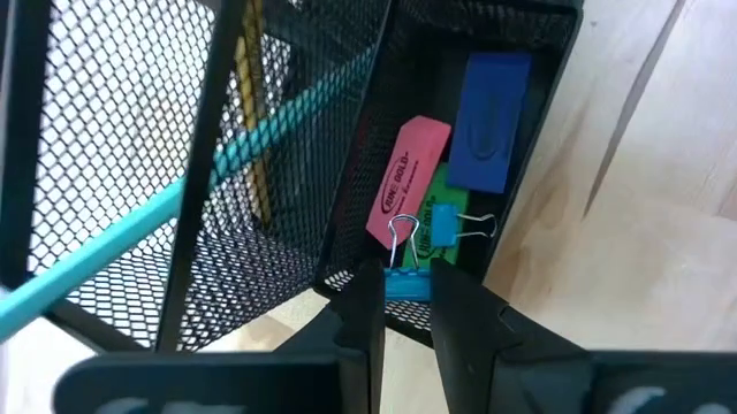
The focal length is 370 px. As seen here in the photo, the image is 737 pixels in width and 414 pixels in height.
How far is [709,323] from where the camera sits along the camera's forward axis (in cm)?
12.8

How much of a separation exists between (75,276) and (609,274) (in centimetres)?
16.3

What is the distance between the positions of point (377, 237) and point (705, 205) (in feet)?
0.383

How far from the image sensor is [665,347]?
13.3 centimetres

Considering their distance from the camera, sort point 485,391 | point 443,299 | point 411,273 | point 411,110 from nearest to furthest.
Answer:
point 485,391, point 443,299, point 411,273, point 411,110

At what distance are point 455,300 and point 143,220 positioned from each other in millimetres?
71

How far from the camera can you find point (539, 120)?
0.432 ft

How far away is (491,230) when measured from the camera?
0.142m

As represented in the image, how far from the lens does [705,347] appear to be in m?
0.129

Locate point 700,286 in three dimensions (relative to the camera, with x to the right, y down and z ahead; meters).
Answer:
(0.114, 0.026, 0.128)

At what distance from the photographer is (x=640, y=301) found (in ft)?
0.442

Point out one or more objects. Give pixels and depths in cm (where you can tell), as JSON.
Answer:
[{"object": "teal pen", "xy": [144, 219], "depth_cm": 8.4}, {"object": "binder clip", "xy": [405, 285], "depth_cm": 11.4}, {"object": "pink eraser", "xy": [410, 178], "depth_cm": 14.8}, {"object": "yellow pencil", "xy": [249, 109]}, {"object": "green eraser", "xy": [428, 201], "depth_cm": 14.8}, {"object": "blue eraser", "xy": [489, 121], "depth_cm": 13.3}]

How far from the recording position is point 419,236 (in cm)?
15.0

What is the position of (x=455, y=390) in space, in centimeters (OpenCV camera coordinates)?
(1.8, 3.8, 7.9)

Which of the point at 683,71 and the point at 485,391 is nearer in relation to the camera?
the point at 485,391

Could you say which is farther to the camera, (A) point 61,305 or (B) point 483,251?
(B) point 483,251

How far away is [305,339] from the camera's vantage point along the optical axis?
0.062 meters
